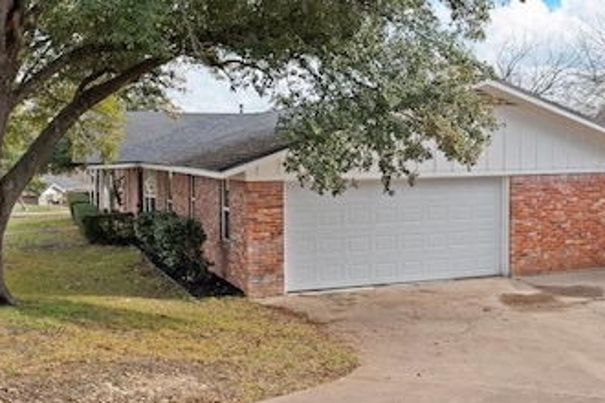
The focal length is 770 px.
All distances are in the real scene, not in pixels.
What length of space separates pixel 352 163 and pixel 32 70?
7.29 m

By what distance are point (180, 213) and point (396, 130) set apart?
9.85m

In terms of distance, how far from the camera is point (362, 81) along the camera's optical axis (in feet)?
33.2

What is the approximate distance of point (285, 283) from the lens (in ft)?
44.2

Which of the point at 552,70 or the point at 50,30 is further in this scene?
the point at 552,70

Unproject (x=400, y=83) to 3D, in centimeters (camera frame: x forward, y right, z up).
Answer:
(990, 128, 154)

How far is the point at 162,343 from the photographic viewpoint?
9024 millimetres

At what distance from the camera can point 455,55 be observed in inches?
411

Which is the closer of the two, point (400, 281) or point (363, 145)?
point (363, 145)

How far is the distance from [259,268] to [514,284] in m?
4.82

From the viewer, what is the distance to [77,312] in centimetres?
1050

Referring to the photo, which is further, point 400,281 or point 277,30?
point 400,281

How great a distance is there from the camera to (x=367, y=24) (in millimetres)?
9937

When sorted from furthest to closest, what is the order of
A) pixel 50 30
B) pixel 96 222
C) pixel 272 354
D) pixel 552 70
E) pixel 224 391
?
pixel 552 70 > pixel 96 222 > pixel 50 30 > pixel 272 354 > pixel 224 391

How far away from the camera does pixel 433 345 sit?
9.87m

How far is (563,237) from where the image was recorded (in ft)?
50.7

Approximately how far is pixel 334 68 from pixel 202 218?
7273 millimetres

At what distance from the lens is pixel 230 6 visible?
9997 millimetres

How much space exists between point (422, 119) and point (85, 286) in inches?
299

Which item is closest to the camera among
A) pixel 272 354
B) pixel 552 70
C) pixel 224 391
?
pixel 224 391

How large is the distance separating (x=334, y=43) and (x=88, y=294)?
6.48 m

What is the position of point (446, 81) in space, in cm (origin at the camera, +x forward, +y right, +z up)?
(1023, 194, 162)

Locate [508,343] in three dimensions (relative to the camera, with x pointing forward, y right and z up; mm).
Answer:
(9845, 2651, -1819)
